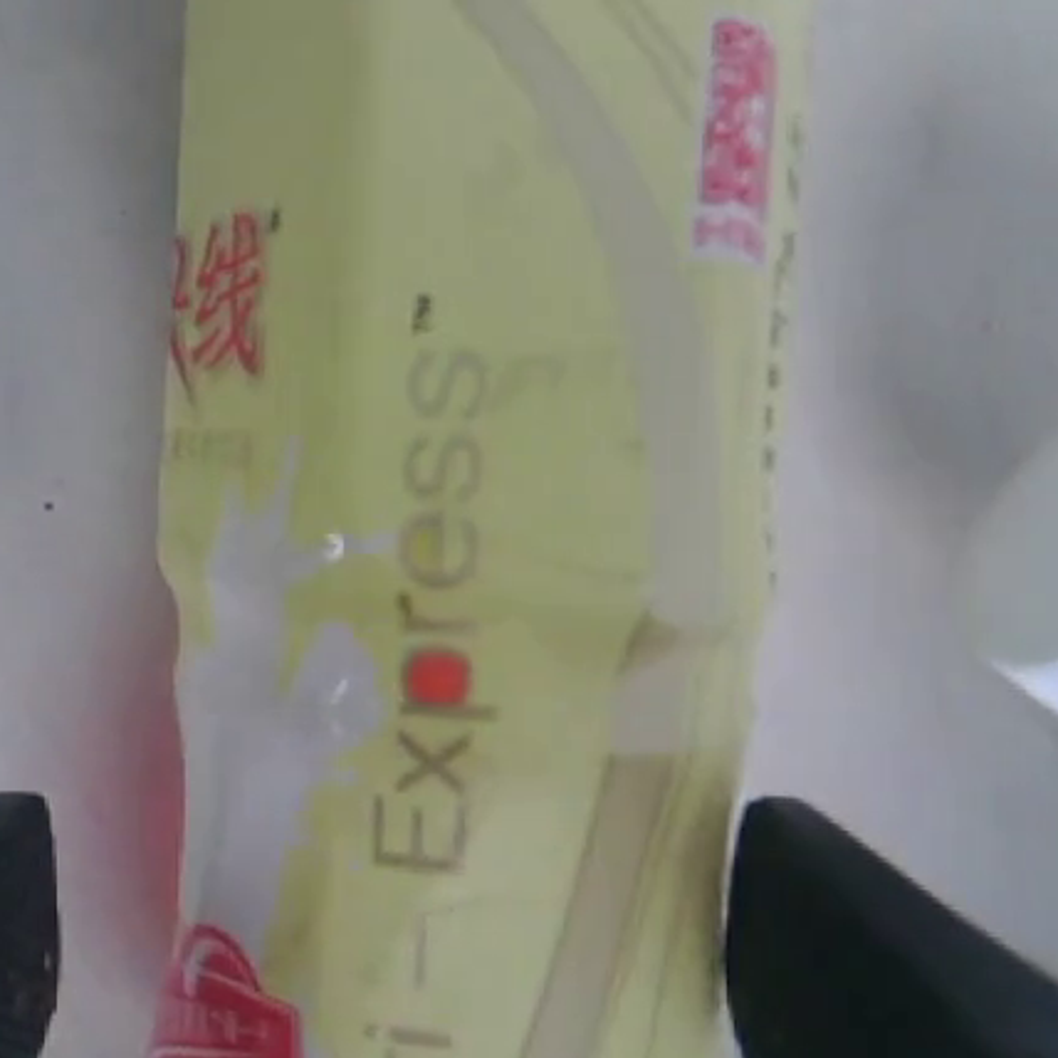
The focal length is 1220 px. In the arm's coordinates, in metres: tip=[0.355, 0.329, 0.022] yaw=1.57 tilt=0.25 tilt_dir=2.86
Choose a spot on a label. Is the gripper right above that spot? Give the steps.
Label: pixel (456, 621)
Going straight down, the gripper lands at: (383, 869)
Offset right in the image ≈ 0.005 m
Offset up in the image ≈ 0.028 m
Image right, in the arm's axes = (cos(yaw), sin(yaw)) = (cos(1.57), sin(1.57)) = (0.001, 1.000)
Image up, in the arm's axes = (-sin(yaw), cos(yaw)) = (-1.000, 0.001)
Move = offset right · image right + offset up · image up = 0.005 · (0.001, 1.000) + 0.028 · (-1.000, 0.001) = (-0.028, 0.005) m
Target = tip + move = (0.355, 0.329) + (-0.028, 0.005) = (0.327, 0.334) m
Distance to move = √((-0.028)² + 0.005²) = 0.028 m
Lined up (within 0.02 m)? 0.028 ≥ 0.02, so no
